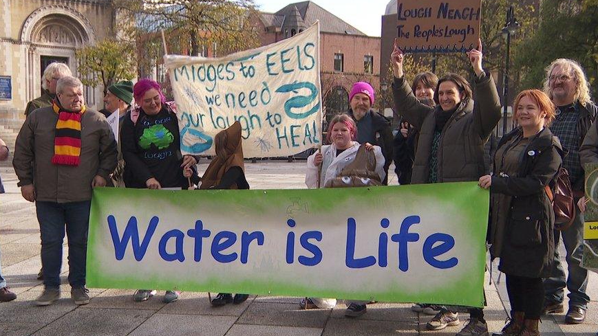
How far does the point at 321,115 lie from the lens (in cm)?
513

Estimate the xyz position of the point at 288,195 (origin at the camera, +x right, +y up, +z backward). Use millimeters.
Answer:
(-77, -205, -4604)

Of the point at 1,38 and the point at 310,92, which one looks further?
the point at 1,38

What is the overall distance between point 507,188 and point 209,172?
237 centimetres

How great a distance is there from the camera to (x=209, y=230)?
4766mm

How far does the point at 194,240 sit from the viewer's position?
15.7 feet

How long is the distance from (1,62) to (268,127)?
115 feet

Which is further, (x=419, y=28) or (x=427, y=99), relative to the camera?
(x=419, y=28)

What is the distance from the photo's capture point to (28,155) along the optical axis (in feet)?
16.9

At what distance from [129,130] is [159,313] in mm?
1598

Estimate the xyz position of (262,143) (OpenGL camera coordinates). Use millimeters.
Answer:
(-312, 212, -5280)

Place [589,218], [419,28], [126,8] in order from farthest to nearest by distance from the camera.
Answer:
[126,8]
[419,28]
[589,218]

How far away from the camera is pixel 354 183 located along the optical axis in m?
4.69

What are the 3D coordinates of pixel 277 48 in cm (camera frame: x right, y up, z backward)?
(-18, 101, -520)

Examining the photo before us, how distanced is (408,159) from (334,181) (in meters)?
1.01

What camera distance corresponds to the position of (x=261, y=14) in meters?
31.1

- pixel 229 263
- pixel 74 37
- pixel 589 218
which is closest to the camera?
pixel 589 218

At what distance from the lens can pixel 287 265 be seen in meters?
4.59

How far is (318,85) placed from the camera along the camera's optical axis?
510 cm

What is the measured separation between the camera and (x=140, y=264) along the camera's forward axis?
487 centimetres

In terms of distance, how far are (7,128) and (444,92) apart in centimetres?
3337

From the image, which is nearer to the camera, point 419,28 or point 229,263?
point 229,263

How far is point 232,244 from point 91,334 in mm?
1207
